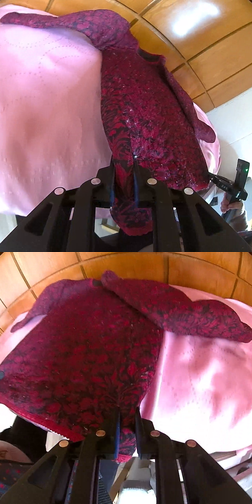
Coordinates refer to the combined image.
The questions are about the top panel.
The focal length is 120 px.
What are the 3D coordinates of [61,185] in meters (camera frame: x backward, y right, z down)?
(-0.116, -0.078, 0.071)

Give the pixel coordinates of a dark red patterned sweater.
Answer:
[143,108]

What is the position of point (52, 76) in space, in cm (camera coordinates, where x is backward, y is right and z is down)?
(-16.3, -12.4, -8.5)

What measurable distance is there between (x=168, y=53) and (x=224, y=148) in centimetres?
105.9

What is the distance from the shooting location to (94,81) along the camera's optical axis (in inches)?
8.62

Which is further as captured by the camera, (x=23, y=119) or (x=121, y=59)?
(x=121, y=59)

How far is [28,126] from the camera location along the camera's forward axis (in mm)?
114

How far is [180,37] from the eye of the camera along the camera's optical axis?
0.461 m

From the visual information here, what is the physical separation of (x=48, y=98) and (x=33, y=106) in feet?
0.092

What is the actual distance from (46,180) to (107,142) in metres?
0.106

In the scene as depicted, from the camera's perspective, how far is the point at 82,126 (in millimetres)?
169

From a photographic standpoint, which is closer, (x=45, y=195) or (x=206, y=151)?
(x=45, y=195)

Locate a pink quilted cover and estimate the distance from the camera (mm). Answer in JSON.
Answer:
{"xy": [32, 108], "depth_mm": 125}

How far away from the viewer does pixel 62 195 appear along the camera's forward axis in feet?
0.188

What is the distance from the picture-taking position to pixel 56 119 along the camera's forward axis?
14.5 cm

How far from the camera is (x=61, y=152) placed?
0.436 feet

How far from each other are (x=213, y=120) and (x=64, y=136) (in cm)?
128.9

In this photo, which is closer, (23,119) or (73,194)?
(73,194)

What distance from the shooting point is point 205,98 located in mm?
808
